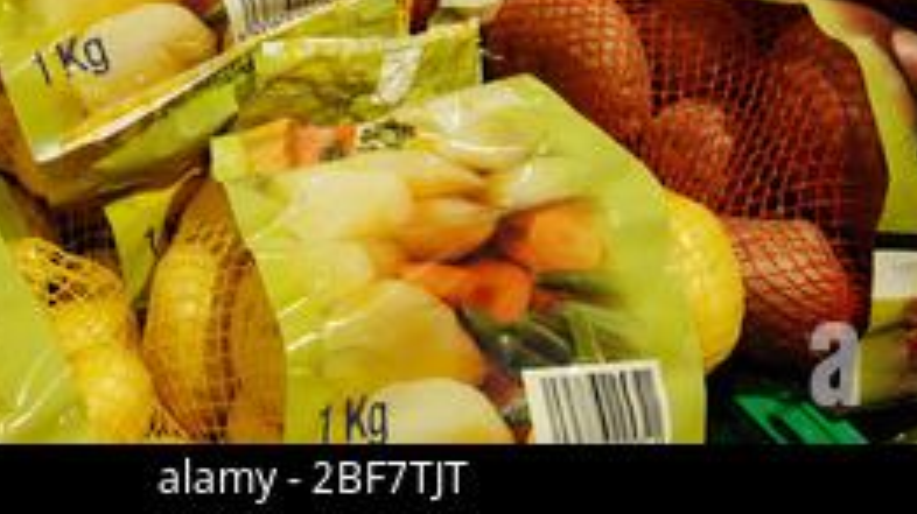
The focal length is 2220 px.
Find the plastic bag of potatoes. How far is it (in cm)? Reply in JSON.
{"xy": [463, 281], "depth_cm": 68.6}
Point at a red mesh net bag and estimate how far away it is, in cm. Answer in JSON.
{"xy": [722, 127], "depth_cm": 78.3}
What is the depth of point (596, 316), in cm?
68.4
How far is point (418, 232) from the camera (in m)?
0.696
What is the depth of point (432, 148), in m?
0.730
